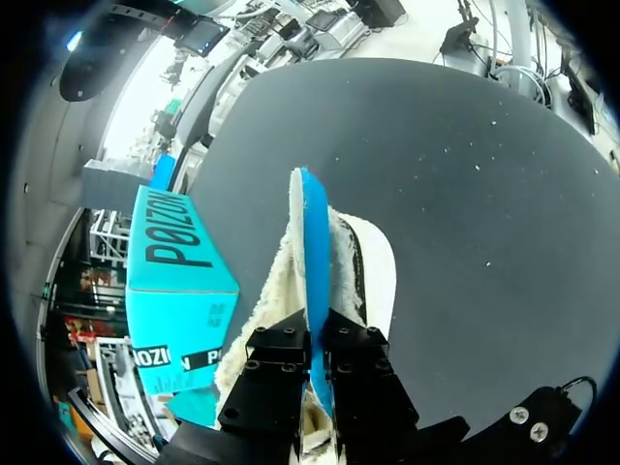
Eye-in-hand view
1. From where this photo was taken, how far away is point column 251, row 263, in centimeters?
Approx. 25.5 centimeters.
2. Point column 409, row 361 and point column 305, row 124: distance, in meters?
Approx. 0.278 meters.
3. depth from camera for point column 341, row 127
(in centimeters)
Approx. 19.8 centimeters.
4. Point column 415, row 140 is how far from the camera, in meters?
Approx. 0.148 meters.
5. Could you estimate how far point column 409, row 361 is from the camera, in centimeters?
Approx. 12.5 centimeters.
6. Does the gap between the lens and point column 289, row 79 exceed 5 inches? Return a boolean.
True
